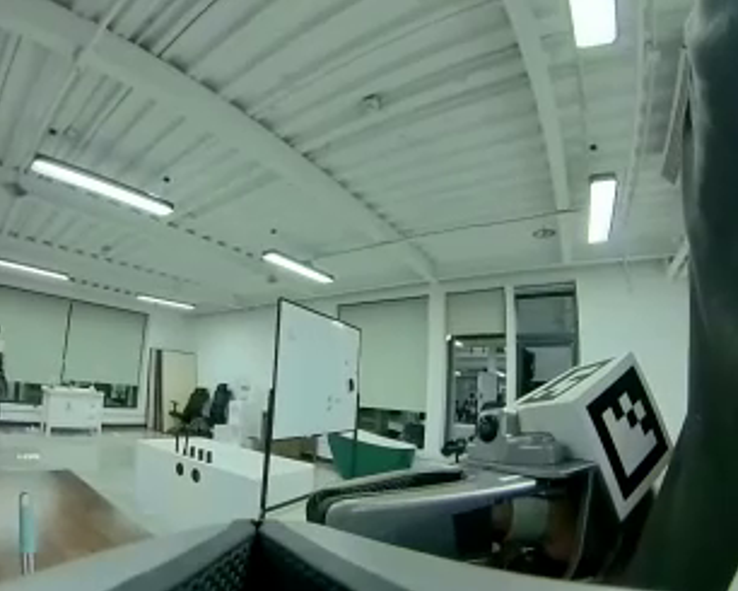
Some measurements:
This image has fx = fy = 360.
Q: I'd like the distance from the camera to the spot at (90, 498).
A: The distance between the lens and the spot at (90, 498) is 0.80 m.
Q: I'd like the distance from the camera to the spot at (469, 322).
A: The distance between the lens and the spot at (469, 322) is 4.89 m.
Q: I'd like the distance from the camera to the spot at (196, 37).
A: The distance between the lens and the spot at (196, 37) is 1.61 m.
Q: I'd like the distance from the camera to the spot at (290, 51).
A: The distance between the lens and the spot at (290, 51) is 1.83 m.
Q: I'd like the distance from the camera to the spot at (208, 158).
A: The distance between the lens and the spot at (208, 158) is 2.65 m.
Q: I'd like the distance from the camera to the spot at (514, 452).
A: The distance between the lens and the spot at (514, 452) is 0.19 m.
Q: Depth estimate for the spot at (517, 119), please.
A: The distance from the camera to the spot at (517, 119) is 2.42 m.
